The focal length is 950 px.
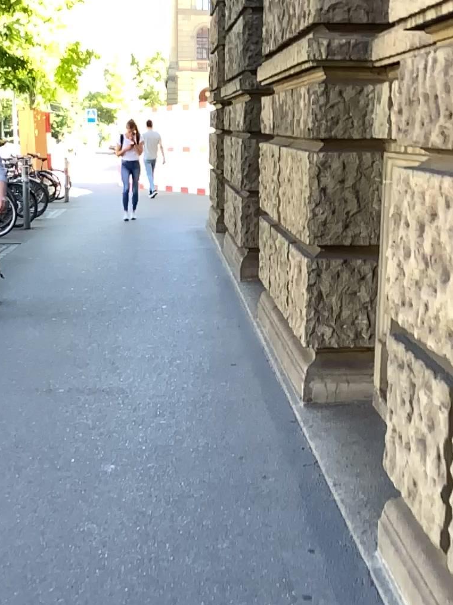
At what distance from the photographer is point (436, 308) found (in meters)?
2.48

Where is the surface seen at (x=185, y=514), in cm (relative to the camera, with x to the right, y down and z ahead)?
(-15, 78, 350)

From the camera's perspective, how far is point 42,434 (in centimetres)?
442

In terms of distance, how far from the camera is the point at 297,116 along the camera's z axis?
4620 mm

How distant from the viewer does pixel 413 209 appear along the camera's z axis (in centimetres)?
277

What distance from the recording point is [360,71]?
418 centimetres

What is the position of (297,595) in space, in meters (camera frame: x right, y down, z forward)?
(0.22, 0.89, 2.88)

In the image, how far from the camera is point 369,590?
2892 mm

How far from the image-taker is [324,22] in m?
4.33

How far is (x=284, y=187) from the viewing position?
4890 millimetres

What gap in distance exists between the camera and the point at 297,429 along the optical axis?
4395 mm
